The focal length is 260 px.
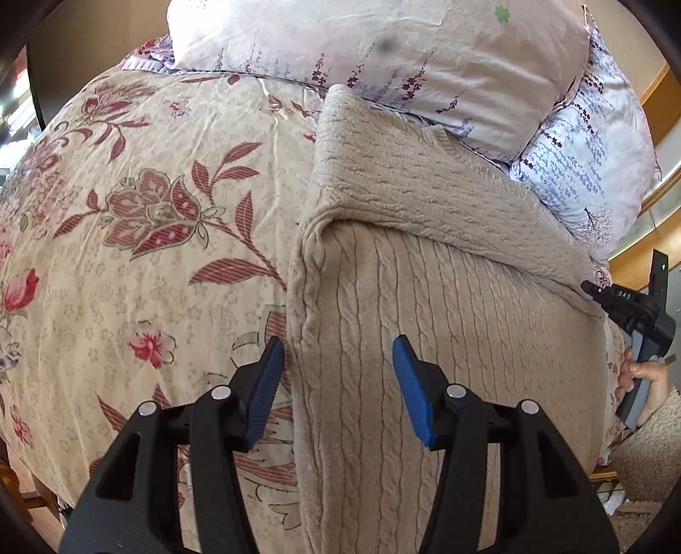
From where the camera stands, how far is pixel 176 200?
0.463ft

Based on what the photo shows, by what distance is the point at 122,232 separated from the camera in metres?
0.120

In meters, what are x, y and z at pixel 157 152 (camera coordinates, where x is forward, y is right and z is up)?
(0.151, -0.142, 0.099)

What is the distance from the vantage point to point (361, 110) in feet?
0.663

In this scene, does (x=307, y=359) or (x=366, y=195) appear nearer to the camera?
(x=307, y=359)

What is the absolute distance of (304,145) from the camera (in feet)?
0.637

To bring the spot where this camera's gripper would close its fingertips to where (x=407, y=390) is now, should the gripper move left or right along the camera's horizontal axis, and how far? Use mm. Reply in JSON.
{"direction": "right", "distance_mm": 27}

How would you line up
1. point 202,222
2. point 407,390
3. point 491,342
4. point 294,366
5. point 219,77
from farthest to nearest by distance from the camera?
1. point 219,77
2. point 491,342
3. point 202,222
4. point 294,366
5. point 407,390

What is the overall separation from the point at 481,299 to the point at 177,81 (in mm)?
379

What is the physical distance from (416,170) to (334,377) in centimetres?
17.3

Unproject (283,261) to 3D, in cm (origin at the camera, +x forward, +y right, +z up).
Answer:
(14.9, -3.2, 1.0)

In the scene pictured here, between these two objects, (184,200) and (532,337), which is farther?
(532,337)

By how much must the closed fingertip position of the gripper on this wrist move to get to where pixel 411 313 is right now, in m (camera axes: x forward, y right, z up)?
(0.022, 0.044, 0.014)

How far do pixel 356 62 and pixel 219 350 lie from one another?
0.277m

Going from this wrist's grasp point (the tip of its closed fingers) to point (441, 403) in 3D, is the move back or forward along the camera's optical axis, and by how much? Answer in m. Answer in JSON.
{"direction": "back", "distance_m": 0.057}

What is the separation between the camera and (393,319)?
0.146 meters

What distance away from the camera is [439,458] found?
0.119m

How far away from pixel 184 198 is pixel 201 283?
63 mm

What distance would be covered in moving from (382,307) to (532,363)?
0.508 feet

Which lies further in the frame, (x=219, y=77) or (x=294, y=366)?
(x=219, y=77)

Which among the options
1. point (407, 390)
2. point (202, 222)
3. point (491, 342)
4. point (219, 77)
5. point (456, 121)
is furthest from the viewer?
point (456, 121)

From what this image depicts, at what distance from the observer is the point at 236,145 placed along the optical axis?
0.174 meters

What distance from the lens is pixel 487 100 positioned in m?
0.220

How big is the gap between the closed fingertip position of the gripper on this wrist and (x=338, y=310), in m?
0.020

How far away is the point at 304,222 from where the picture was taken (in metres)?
0.147

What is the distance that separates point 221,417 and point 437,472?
0.420 ft

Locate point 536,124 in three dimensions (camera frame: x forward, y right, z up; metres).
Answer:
(0.256, 0.297, 0.232)
